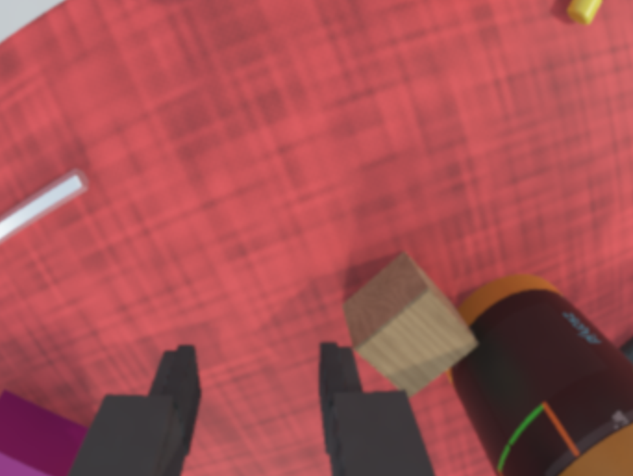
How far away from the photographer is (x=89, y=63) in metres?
0.154

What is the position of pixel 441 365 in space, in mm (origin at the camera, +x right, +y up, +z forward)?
(48, -48, 172)

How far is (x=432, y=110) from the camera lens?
172 millimetres

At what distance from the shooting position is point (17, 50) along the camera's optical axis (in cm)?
14.8

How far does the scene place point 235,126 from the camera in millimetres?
169

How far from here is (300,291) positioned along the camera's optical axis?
19.4cm

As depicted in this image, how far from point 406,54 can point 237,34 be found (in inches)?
2.42

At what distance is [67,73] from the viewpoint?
0.506 ft

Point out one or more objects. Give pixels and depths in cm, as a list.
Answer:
- bottle (593, 463): 10.5 cm
- block (406, 326): 16.4 cm

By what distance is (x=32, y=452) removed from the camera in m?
0.179

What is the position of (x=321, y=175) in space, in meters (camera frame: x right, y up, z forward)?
(0.002, 0.024, 0.178)

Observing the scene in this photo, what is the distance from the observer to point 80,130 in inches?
6.40
